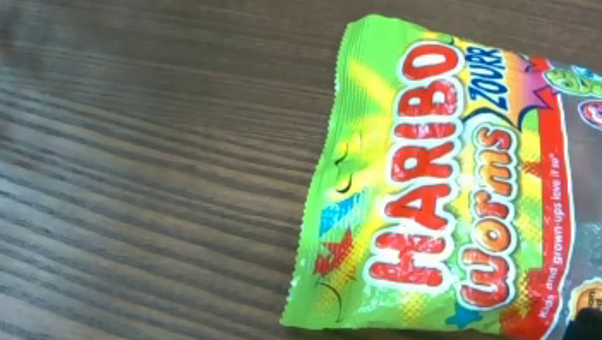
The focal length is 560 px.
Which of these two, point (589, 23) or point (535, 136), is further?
point (589, 23)

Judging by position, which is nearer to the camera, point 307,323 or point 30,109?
point 307,323

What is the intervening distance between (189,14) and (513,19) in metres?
0.156

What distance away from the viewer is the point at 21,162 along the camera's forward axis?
0.211m

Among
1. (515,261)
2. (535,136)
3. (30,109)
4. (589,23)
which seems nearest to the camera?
(515,261)

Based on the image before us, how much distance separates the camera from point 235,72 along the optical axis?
23.9cm

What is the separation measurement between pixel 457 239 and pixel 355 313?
0.132ft

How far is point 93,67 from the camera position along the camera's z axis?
0.232m

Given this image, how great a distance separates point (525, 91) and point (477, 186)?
4.8cm

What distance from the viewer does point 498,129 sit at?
0.200 metres

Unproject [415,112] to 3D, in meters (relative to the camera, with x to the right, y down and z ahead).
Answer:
(0.043, -0.022, 0.213)

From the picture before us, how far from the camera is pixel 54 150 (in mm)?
214

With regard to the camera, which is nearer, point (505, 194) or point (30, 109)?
point (505, 194)

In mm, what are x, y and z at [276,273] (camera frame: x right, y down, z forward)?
(-9, 38, 205)

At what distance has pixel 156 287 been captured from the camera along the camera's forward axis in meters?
0.197

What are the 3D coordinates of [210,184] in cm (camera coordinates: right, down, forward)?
(-3.5, 0.6, 21.6)

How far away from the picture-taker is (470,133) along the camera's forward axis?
0.201 m

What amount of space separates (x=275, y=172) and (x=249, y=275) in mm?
42

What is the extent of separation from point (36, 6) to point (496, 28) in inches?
8.44

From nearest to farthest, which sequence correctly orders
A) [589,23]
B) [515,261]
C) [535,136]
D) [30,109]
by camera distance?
[515,261], [535,136], [30,109], [589,23]

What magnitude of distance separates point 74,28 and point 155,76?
0.045 m

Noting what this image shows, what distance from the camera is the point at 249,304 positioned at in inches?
7.84

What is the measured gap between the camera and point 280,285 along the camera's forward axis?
0.203 meters
